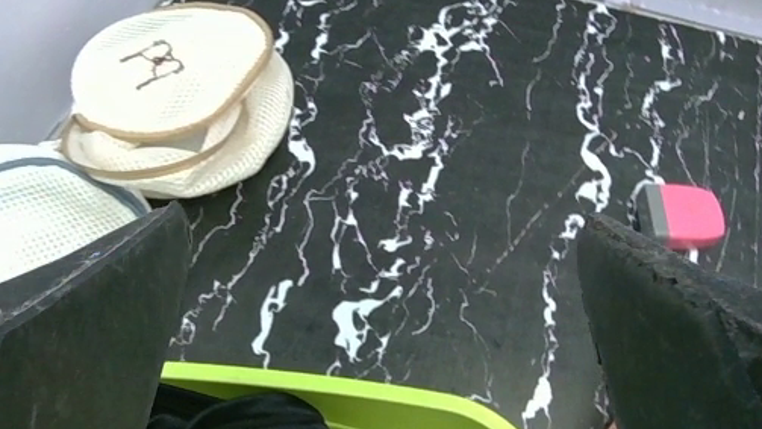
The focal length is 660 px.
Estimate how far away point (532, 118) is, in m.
0.515
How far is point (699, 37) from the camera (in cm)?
56.8
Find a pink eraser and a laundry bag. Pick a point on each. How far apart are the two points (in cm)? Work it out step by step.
Pink eraser: pixel (679, 209), depth ≈ 44.7 cm
Laundry bag: pixel (174, 131), depth ≈ 44.1 cm
Difference in the image plane ≈ 34.7 cm
Depth difference = 44.7 - 44.1 = 0.6 cm
Distance = √(difference in the image plane² + depth difference²) = √(34.7² + 0.6²) = 34.7 cm
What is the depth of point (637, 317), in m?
0.113
